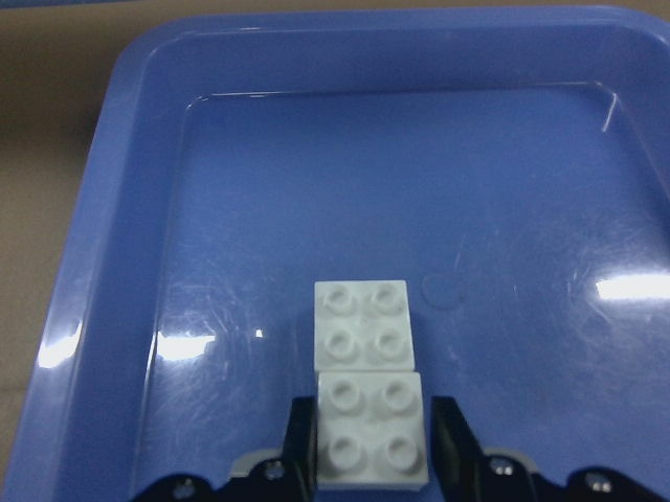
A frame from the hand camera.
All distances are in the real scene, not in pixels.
The spot at pixel <414, 215> lies at a distance from the spot at pixel <316, 209> of about 42mm.
Relative to the camera, the spot at pixel <214, 348> sits at a depth of 176mm.
Of the spot at pixel <288, 433> and the spot at pixel <615, 113>, the one in front from the camera's view is the spot at pixel <288, 433>.
The picture puts the spot at pixel <316, 209> at a depth of 209mm.
